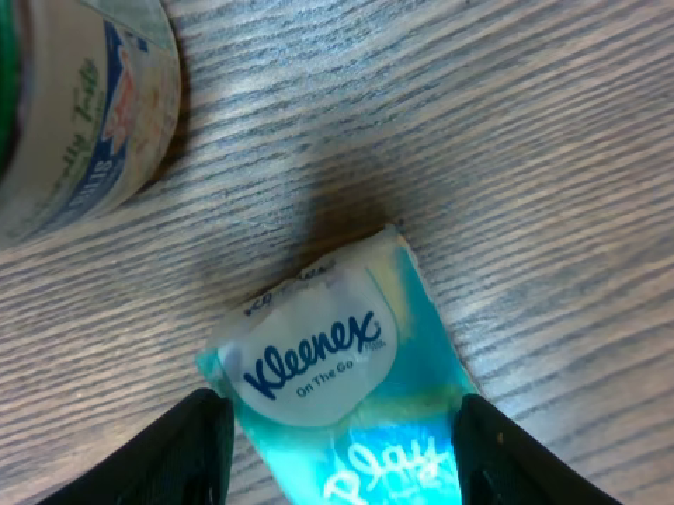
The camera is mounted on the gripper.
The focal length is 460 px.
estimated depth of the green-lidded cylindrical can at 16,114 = 2 in
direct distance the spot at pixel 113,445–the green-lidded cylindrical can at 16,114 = 4 in
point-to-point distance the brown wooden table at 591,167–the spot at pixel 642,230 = 1 in
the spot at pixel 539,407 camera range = 5 in
